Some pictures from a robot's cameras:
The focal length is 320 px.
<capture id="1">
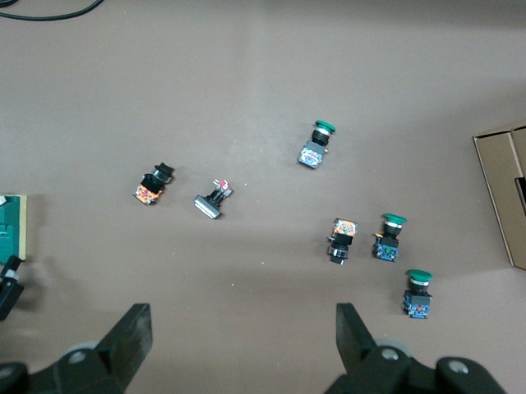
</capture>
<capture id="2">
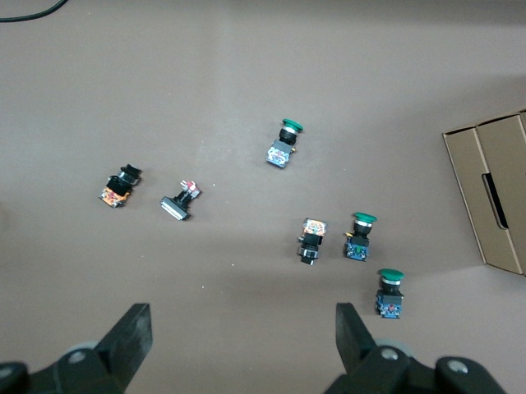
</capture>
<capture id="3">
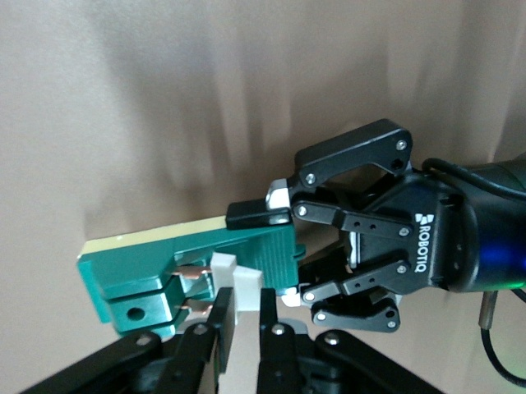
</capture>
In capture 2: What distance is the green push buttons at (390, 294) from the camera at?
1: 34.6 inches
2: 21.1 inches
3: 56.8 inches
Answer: 2
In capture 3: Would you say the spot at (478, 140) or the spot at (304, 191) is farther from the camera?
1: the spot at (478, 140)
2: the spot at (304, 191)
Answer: 1
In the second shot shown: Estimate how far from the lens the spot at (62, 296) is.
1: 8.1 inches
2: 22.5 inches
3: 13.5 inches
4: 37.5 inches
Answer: 2
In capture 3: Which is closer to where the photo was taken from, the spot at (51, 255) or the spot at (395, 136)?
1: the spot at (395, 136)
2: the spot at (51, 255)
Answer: 1
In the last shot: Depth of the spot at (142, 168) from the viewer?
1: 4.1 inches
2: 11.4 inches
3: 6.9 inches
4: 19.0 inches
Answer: 3
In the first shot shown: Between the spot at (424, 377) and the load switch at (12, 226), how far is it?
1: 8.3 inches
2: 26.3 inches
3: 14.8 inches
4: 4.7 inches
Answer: 2
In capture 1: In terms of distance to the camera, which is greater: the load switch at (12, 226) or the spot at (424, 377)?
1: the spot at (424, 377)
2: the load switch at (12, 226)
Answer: 2
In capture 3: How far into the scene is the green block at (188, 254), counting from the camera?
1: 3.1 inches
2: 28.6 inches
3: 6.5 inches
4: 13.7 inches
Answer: 3
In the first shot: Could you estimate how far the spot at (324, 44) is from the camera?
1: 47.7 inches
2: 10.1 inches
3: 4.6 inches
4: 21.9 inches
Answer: 4
